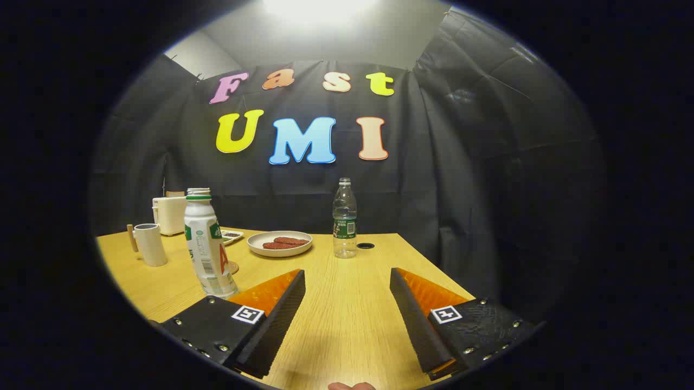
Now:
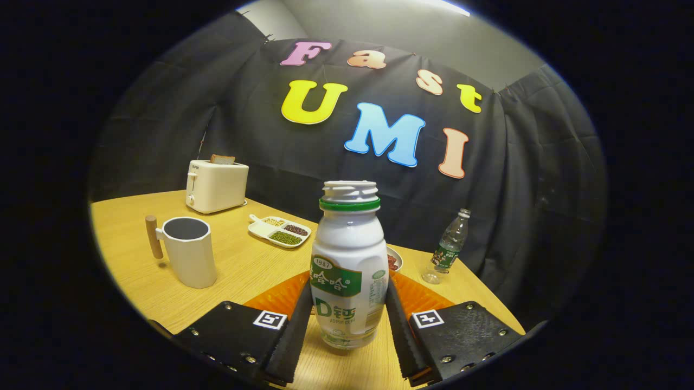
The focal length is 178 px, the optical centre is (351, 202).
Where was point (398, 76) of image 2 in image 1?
[308, 86]
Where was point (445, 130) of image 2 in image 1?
[359, 120]
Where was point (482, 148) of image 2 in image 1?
[402, 125]
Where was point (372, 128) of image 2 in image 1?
[289, 139]
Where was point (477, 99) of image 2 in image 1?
[388, 83]
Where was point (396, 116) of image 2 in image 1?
[308, 123]
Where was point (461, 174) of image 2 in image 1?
[384, 155]
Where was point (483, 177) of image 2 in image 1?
[410, 151]
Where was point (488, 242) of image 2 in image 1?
[437, 211]
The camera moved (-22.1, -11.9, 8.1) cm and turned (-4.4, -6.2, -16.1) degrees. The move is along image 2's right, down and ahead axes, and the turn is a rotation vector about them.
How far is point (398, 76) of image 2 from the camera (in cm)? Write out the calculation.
Same point in image 1: (308, 86)
Lens distortion: too large to triangulate
Estimated depth: about 75.9 cm
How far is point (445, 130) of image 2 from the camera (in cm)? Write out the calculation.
Same point in image 1: (359, 120)
Lens distortion: too large to triangulate
Estimated depth: about 78.7 cm
